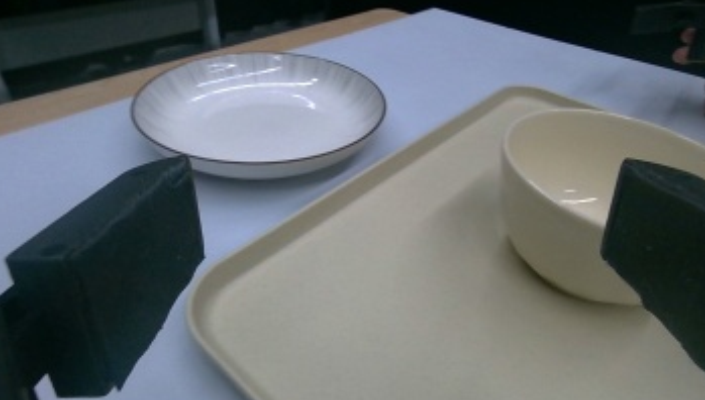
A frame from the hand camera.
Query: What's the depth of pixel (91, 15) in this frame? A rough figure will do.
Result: Maybe 59 inches.
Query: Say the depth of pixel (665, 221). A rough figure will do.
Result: Roughly 3 inches.
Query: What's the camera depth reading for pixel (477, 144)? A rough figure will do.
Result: Depth: 14 inches.
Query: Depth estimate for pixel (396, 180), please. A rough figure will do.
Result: 12 inches or so.
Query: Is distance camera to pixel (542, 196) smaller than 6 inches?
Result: No
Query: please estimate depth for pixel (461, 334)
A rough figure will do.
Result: I'd estimate 8 inches.
